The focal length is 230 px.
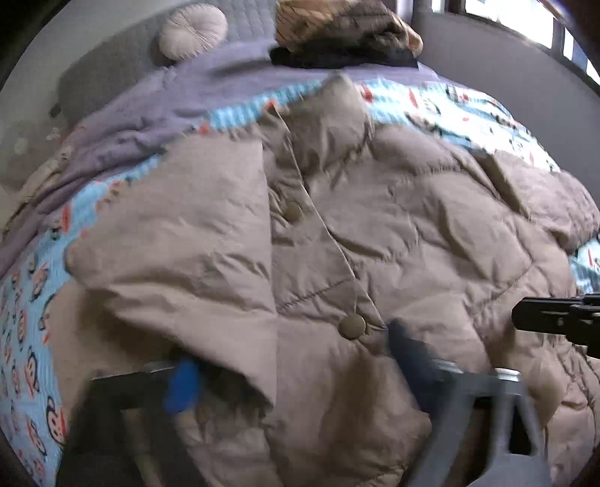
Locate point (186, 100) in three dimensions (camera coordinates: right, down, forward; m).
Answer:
(-0.279, -0.373, 0.411)

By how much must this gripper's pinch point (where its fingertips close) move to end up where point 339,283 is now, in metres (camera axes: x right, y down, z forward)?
(0.024, -0.017, 0.015)

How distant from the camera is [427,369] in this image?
0.07 metres

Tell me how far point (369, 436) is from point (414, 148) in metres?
0.24

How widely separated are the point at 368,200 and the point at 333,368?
13.2 cm

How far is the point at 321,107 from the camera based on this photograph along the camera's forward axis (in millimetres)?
192

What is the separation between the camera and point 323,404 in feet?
0.34

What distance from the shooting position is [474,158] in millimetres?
203

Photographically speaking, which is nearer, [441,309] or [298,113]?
[441,309]

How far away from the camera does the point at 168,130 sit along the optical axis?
324 mm

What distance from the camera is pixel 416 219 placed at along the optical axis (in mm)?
167

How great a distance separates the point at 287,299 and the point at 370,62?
2.131ft

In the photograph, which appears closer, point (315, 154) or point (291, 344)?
point (291, 344)

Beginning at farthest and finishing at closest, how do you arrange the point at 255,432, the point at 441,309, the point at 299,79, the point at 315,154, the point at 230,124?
the point at 299,79
the point at 230,124
the point at 315,154
the point at 441,309
the point at 255,432

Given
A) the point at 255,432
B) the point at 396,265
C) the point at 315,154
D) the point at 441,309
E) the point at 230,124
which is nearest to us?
the point at 255,432

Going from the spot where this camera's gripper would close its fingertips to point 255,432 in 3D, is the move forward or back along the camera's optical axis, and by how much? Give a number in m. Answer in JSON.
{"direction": "back", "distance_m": 0.030}

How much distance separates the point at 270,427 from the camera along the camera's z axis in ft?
0.33

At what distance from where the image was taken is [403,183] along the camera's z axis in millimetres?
184

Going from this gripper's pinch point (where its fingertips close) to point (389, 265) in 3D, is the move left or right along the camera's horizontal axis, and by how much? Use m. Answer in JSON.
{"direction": "right", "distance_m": 0.059}

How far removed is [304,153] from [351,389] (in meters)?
0.19

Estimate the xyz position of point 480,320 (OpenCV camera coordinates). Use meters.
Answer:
(0.120, 0.044, 0.117)

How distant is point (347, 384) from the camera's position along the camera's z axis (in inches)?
4.37

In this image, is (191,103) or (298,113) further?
(191,103)

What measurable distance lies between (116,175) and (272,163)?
1.076ft

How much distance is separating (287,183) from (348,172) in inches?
2.24

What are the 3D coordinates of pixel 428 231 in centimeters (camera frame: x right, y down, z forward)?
(9.8, -1.9, 16.0)

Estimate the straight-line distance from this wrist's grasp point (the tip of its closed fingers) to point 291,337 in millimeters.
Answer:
15
